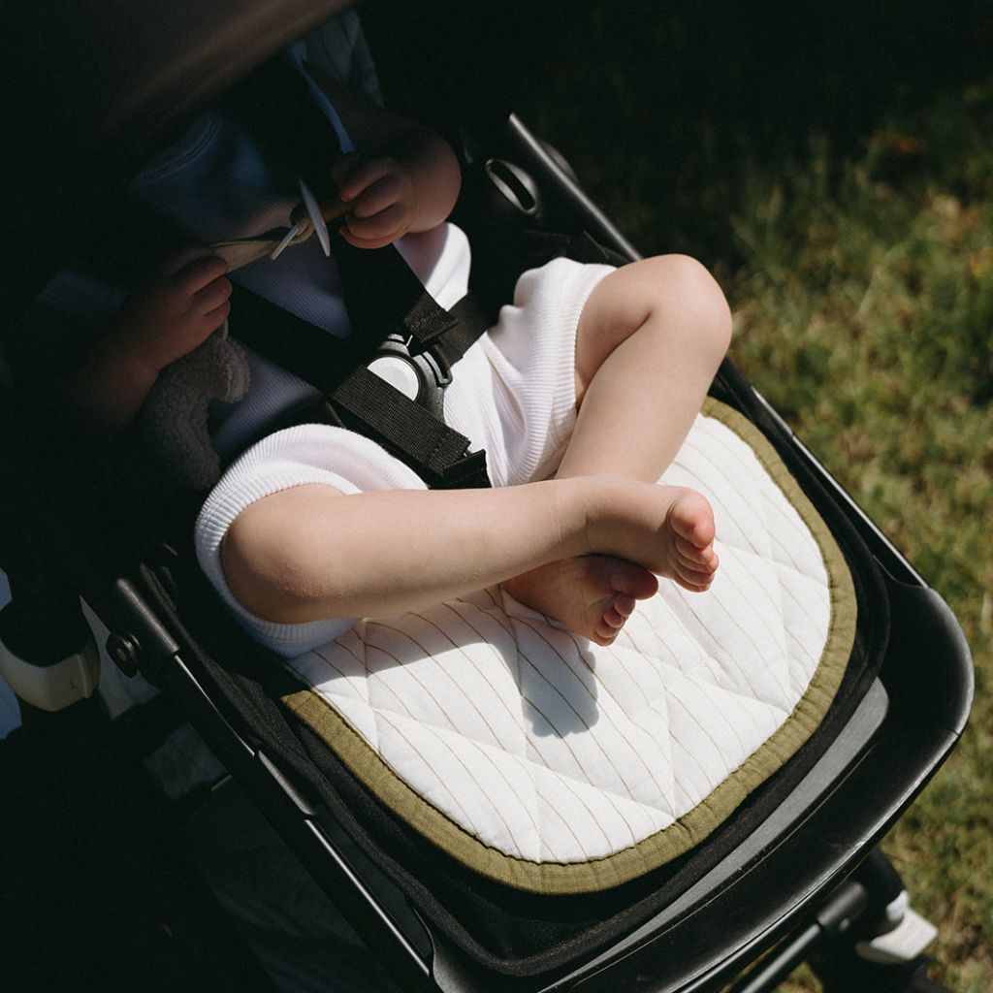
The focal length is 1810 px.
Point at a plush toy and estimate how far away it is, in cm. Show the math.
Location: (191, 411)
Edge pixels: (167, 483), (224, 324)
Apparent size = √((224 − 167)² + (483 − 324)²) = 169 px
Actual size ≈ 8.5 cm
Distance from the camera = focal length × actual size ÷ apparent size = 1810 × 8.5 ÷ 169 = 91.0 cm
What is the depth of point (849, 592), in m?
0.93
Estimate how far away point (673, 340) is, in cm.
93.2
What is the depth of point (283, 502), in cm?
87.4
